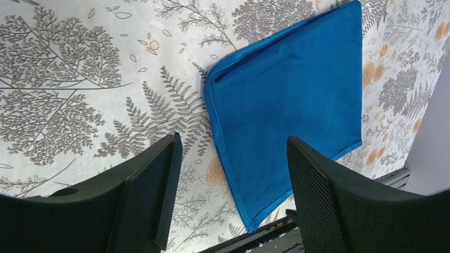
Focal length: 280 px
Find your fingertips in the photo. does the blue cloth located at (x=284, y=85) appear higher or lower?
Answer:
higher
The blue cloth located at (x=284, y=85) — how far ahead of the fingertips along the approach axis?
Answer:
137 millimeters
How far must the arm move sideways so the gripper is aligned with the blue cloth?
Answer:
56 millimeters to the right
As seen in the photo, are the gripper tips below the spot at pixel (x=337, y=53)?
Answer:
yes
